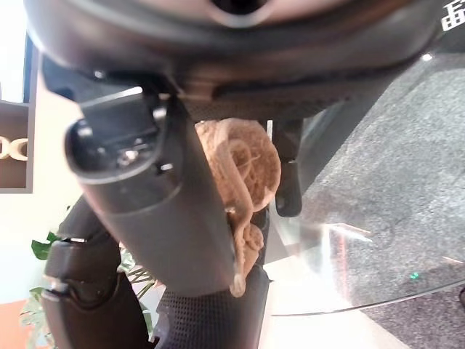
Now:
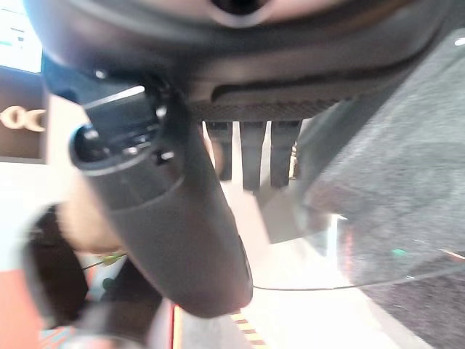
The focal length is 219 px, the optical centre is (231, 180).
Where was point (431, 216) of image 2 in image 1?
[415, 229]
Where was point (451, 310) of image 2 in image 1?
[443, 322]
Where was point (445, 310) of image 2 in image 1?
[436, 322]
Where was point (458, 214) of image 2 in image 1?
[439, 226]
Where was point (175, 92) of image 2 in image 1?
on the gripper
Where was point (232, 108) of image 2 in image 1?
on the gripper
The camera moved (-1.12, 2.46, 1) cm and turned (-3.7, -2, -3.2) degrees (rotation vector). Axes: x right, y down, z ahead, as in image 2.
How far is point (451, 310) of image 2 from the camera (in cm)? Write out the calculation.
Same point in image 1: (443, 322)
Lens distortion: too large to triangulate
Depth ≈ 44.1 cm
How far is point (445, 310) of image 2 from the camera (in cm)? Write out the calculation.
Same point in image 1: (436, 322)
Lens distortion: too large to triangulate
Depth ≈ 45.0 cm
